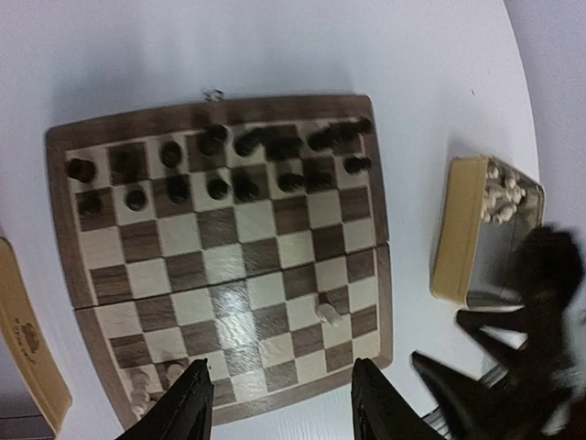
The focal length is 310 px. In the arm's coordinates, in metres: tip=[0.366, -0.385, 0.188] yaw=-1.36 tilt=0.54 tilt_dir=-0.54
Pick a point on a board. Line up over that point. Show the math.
Board: at (221, 281)
Spot straight below the gripper: (208, 272)
Error right in the picture ≈ 0.010 m
Error up in the picture ≈ -0.008 m
Picture right, in the arm's axes = (cos(yaw), sin(yaw)) = (cos(-1.36), sin(-1.36)) = (0.209, -0.978)
Picture up, in the arm's axes = (-sin(yaw), cos(yaw)) = (0.978, 0.209)
Move = error right × picture right + error up × picture up = 0.010 × (0.209, -0.978) + (-0.008) × (0.978, 0.209) = (-0.006, -0.011) m
New position = tip + move = (0.366, -0.385) + (-0.006, -0.011) = (0.360, -0.396) m
Length of the move = √((-0.006)² + (-0.011)²) = 0.013 m
Lined up before the move (within 0.02 m)? 0.013 < 0.02, so yes
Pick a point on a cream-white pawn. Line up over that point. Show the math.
Cream-white pawn: at (326, 312)
Spot straight below the gripper: (208, 272)
Error right in the picture ≈ 0.103 m
Error up in the picture ≈ -0.046 m
Picture right, in the arm's axes = (cos(yaw), sin(yaw)) = (cos(-1.36), sin(-1.36)) = (0.209, -0.978)
Picture up, in the arm's axes = (-sin(yaw), cos(yaw)) = (0.978, 0.209)
Move = error right × picture right + error up × picture up = 0.103 × (0.209, -0.978) + (-0.046) × (0.978, 0.209) = (-0.023, -0.110) m
New position = tip + move = (0.366, -0.385) + (-0.023, -0.110) = (0.343, -0.495) m
Length of the move = √((-0.023)² + (-0.110)²) = 0.112 m
Lined up before the move (within 0.02 m)? 0.112 ≥ 0.02, so no
